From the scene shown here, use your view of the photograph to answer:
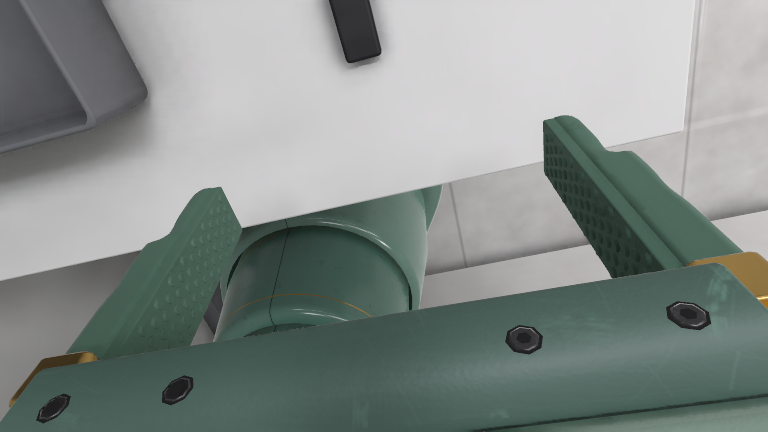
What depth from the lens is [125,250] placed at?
28.0cm

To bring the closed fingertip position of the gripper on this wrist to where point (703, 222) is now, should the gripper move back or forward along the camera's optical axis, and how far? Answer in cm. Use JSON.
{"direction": "back", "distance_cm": 6.6}

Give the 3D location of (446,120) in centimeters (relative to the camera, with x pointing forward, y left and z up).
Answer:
(23.4, -3.4, 5.2)

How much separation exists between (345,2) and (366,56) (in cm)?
2.5

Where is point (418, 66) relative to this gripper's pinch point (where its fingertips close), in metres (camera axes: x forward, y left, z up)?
(0.068, -0.019, 0.063)

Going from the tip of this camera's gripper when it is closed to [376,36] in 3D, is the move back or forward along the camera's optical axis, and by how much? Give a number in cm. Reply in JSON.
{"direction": "forward", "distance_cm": 5.5}

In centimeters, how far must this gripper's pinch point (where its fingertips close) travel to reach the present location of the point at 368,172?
9.9

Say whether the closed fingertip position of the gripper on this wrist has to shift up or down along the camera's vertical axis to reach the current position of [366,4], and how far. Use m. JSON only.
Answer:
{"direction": "up", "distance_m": 0.084}

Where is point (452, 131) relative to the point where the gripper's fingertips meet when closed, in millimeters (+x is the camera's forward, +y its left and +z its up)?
(85, -39, 33)

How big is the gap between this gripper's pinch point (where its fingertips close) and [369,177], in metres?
0.10

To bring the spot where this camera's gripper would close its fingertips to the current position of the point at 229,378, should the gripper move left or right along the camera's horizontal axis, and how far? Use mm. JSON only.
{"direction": "left", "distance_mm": 22}

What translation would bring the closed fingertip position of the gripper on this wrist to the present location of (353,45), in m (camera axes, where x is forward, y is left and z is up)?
(0.056, 0.014, 0.069)

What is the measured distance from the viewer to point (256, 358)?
66mm

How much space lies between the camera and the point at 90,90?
18.6 centimetres

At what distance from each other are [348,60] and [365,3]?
0.03m

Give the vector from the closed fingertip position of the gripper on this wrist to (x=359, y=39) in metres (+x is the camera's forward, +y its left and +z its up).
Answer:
(0.055, 0.011, 0.071)

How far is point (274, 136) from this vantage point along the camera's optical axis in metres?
0.24

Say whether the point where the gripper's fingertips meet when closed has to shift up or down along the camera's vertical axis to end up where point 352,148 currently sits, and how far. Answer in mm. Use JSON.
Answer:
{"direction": "up", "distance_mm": 25}

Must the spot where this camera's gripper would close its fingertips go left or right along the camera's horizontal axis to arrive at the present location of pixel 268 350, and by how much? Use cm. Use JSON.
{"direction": "left", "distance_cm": 1.7}

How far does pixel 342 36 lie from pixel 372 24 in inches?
0.60
